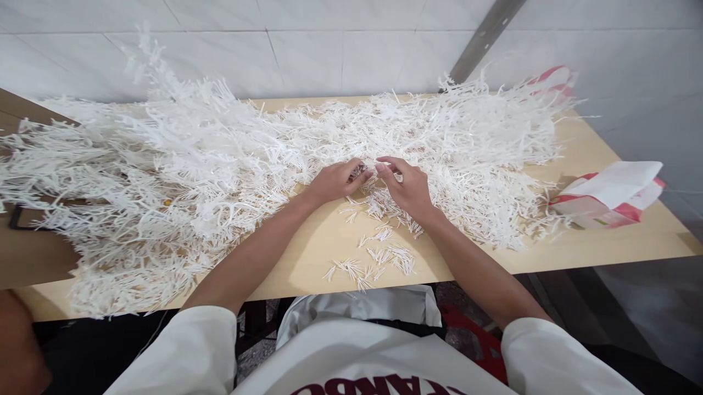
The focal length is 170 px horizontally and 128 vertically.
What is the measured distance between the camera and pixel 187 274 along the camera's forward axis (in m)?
0.295

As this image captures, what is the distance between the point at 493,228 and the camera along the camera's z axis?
32.8cm

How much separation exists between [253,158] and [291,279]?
26.9cm

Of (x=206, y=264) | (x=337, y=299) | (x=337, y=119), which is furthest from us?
(x=337, y=119)

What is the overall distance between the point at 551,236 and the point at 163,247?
719mm

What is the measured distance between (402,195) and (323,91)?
1.484 feet

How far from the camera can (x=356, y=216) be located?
1.111 ft

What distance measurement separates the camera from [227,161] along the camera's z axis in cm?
23.6

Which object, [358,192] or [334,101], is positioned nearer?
[358,192]

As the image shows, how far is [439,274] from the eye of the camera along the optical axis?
0.305m

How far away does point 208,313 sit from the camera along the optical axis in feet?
0.664

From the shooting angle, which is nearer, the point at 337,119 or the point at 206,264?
the point at 206,264

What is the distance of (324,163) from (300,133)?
0.088 metres

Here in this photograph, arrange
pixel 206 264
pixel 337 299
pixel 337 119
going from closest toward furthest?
pixel 206 264, pixel 337 299, pixel 337 119

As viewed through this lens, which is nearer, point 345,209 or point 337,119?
point 345,209

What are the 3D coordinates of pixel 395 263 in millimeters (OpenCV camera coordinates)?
(91, 152, 305)

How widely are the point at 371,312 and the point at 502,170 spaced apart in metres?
0.476

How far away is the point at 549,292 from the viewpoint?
1.044 meters

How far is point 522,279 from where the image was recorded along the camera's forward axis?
1.051m

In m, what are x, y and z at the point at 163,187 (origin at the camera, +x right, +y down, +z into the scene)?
(-0.323, -0.024, 0.311)

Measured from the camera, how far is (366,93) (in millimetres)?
480

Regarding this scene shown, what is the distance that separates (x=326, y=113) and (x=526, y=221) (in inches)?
21.30

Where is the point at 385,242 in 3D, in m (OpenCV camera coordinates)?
(0.077, 0.110, 0.320)
